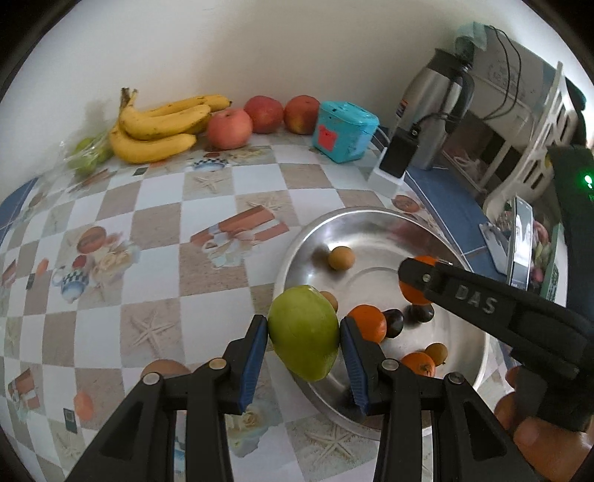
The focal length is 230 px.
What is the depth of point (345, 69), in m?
0.356
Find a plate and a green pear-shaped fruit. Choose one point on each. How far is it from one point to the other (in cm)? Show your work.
Plate: at (382, 236), depth ≈ 25.3 cm
Green pear-shaped fruit: at (302, 318), depth ≈ 10.9 cm
Gap in the image plane ≈ 11.0 cm
Depth gap = 25.3 - 10.9 = 14.4 cm
Distance = √(gap in the image plane² + depth gap²) = √(11.0² + 14.4²) = 18.1 cm
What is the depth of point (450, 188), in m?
0.389
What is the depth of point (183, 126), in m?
0.267
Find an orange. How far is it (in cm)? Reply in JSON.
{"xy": [370, 320], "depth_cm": 17.0}
